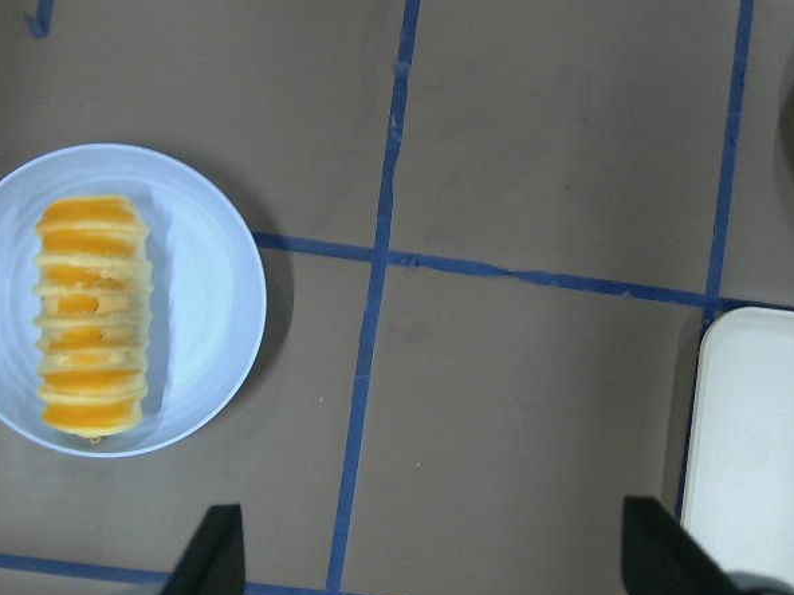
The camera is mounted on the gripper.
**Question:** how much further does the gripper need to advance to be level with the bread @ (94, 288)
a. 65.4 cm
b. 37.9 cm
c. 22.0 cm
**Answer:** c.

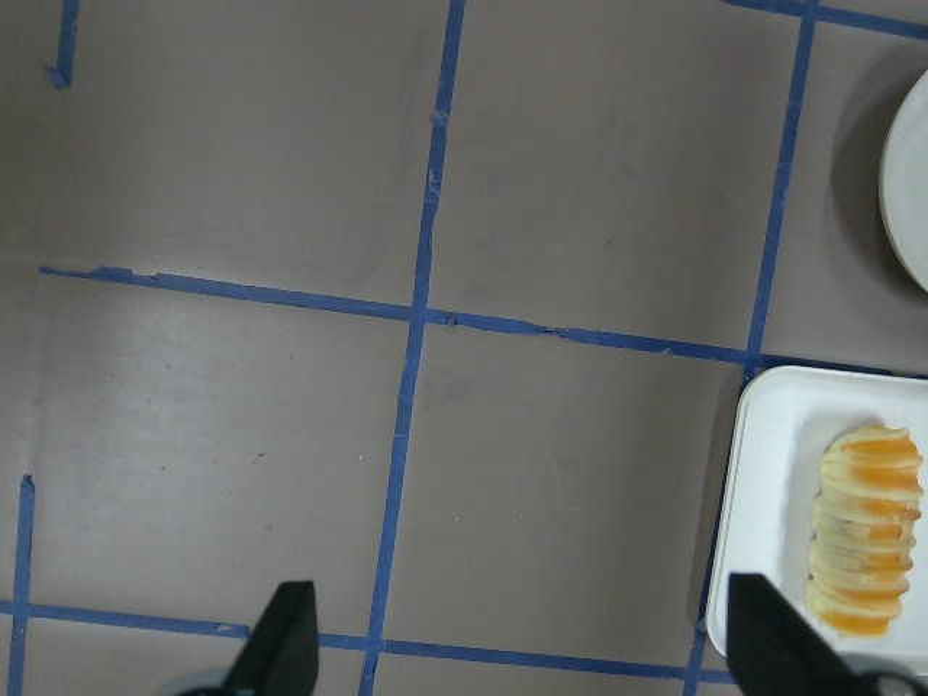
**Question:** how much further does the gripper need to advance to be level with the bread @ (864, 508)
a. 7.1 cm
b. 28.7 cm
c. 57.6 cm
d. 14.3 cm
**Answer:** b.

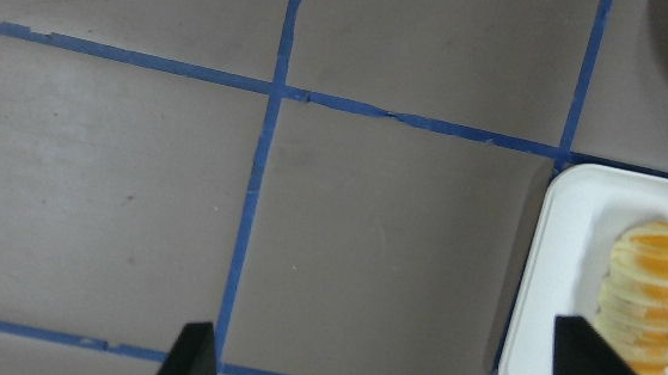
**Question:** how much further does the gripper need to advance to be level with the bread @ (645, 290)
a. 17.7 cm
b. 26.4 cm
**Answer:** b.

